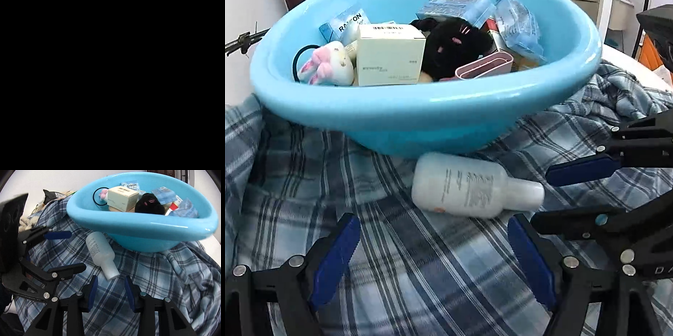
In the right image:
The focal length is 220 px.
the pink case at pixel x=485, y=67 to the black plush toy at pixel x=453, y=47 dist: 0.033 m
required jaw opening for the white bottle at pixel x=466, y=184: 0.038 m
camera depth of the white bottle at pixel x=466, y=184: 0.138 m
the cream box at pixel x=391, y=56 distance to camera: 0.155 m
